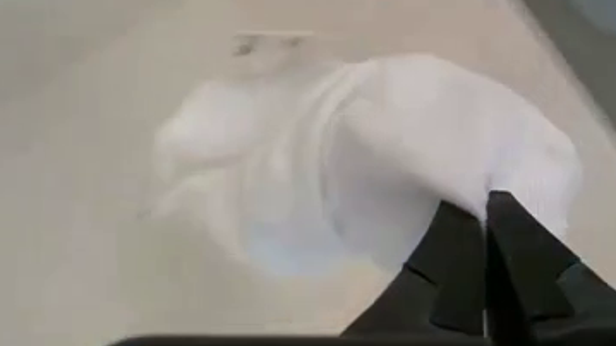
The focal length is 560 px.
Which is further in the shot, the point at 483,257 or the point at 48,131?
the point at 48,131

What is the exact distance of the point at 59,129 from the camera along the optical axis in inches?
15.06

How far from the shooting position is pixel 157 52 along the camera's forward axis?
406 millimetres

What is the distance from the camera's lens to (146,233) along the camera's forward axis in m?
0.392

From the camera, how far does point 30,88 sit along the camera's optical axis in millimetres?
380

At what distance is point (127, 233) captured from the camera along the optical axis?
0.390 meters

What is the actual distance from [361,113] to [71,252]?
310 mm

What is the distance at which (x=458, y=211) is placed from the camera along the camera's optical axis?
0.308ft

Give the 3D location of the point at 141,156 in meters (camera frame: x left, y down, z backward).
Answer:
(0.108, -0.012, -0.393)

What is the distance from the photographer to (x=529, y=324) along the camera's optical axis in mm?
62

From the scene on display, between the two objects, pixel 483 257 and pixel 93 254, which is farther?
pixel 93 254

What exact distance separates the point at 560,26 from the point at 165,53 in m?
1.459

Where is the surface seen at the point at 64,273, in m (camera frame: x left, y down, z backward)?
(0.148, 0.061, -0.381)

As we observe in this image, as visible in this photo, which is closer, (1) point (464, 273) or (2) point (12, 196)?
(1) point (464, 273)

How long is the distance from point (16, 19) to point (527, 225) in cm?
29.8

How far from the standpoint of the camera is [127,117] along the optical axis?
1.290 feet

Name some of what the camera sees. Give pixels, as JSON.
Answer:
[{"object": "white garment", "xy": [366, 167]}]
